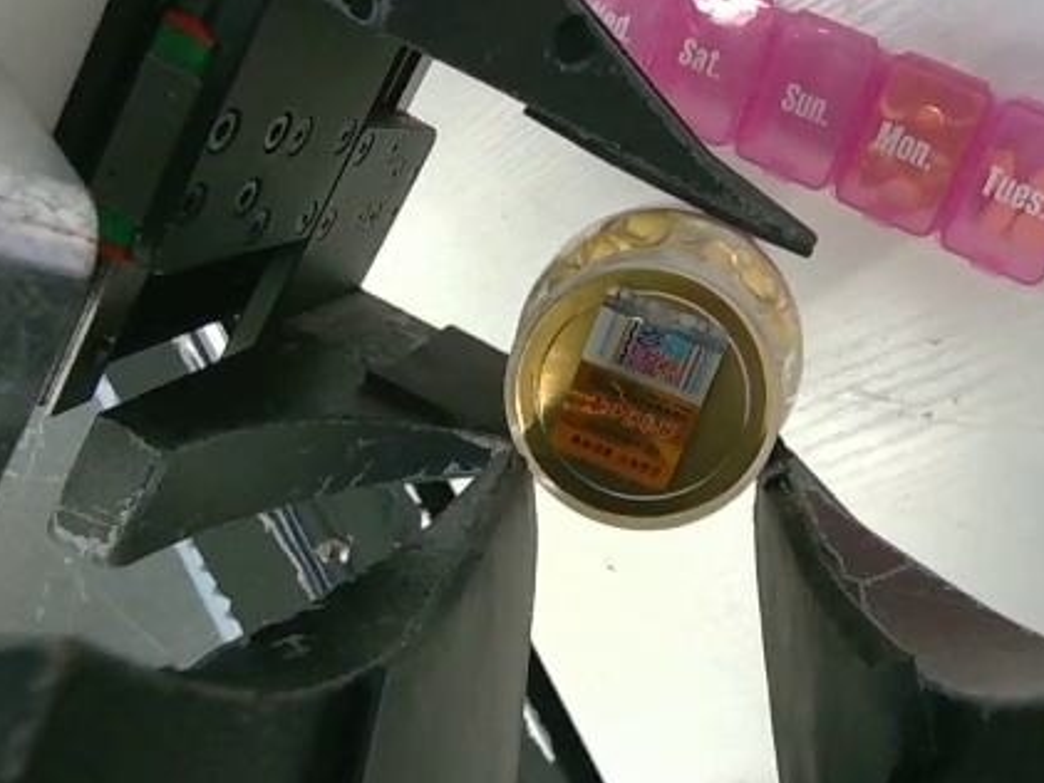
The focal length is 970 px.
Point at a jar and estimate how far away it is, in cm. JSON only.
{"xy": [655, 355], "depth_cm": 13.4}
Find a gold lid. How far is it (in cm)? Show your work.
Location: (712, 459)
Opposite edges: (577, 287), (711, 510)
Size in pixels = √((711 − 577)² + (510 − 287)²) = 260 px
Actual size ≈ 3.7 cm
Distance = focal length × actual size / size in pixels = 970 × 3.7 / 260 = 13.8 cm
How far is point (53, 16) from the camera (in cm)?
9.9
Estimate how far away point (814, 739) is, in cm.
10.4
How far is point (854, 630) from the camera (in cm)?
8.3
